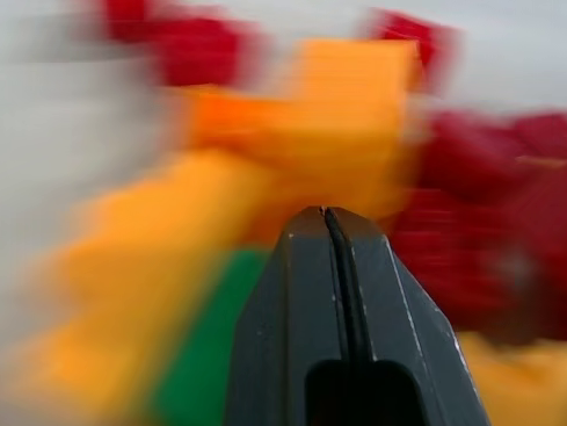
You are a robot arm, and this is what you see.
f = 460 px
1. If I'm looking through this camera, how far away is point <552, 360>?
9.2 cm.
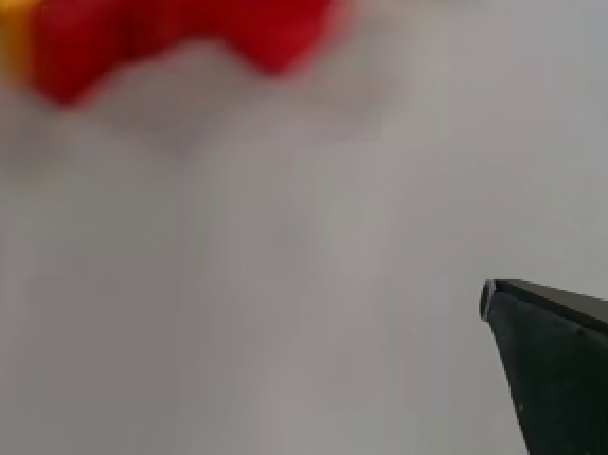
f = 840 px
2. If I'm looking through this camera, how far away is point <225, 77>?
27.2 cm.
